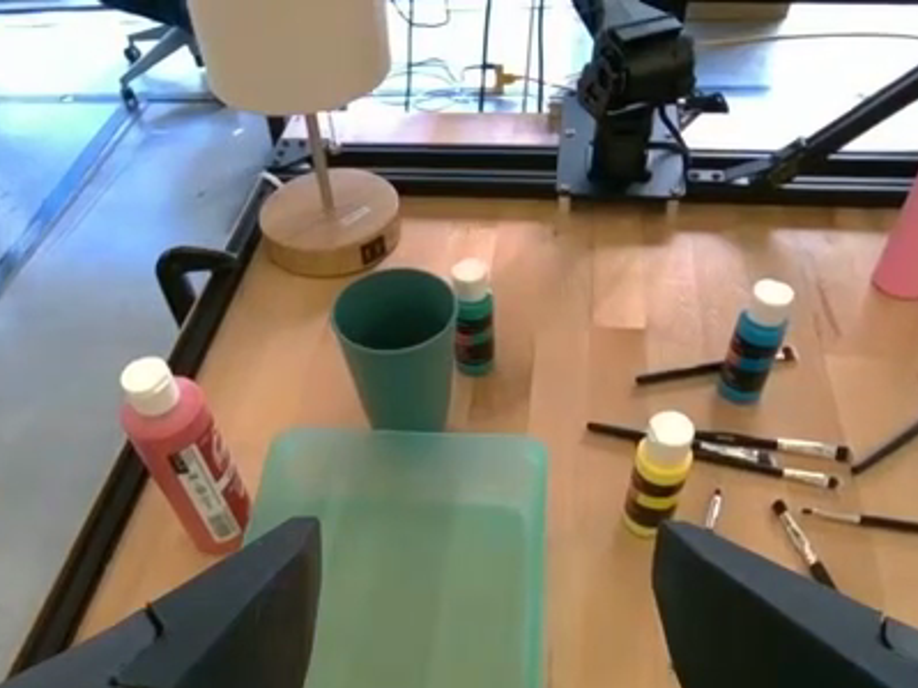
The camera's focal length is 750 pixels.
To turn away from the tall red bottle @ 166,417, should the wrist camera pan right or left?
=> Right.
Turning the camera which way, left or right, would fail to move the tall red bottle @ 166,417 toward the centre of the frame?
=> Right.
